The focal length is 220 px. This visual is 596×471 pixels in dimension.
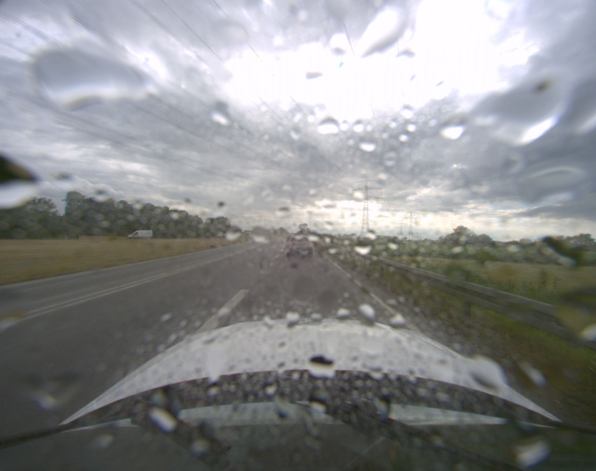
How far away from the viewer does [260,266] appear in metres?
11.2

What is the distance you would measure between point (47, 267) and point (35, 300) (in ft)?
30.9

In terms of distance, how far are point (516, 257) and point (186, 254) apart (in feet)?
212

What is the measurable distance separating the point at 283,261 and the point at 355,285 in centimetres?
685

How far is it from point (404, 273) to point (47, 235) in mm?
85279

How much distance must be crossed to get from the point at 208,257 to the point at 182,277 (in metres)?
8.08

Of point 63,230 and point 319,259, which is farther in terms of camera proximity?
point 63,230

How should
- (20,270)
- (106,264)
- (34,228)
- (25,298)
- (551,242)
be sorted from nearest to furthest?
(25,298) < (20,270) < (106,264) < (551,242) < (34,228)

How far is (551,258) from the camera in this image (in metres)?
42.3

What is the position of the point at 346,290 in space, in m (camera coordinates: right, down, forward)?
(1.18, 1.49, 5.95)

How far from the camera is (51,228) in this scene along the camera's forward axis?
60.4 m

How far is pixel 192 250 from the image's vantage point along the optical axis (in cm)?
2481

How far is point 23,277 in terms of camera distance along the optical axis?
942 centimetres

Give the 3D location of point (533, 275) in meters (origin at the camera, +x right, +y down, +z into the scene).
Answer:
(22.40, 3.97, 21.59)

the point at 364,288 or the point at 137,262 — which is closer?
the point at 364,288

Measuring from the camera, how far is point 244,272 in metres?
9.35

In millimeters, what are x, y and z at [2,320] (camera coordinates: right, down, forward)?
(-5709, 1614, 4252)

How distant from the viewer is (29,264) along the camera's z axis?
13.1m

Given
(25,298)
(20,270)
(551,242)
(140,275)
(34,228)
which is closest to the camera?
(25,298)

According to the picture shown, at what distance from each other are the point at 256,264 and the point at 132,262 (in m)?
7.97

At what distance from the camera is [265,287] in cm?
664

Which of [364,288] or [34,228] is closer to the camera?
[364,288]

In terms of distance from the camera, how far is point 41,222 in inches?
2319
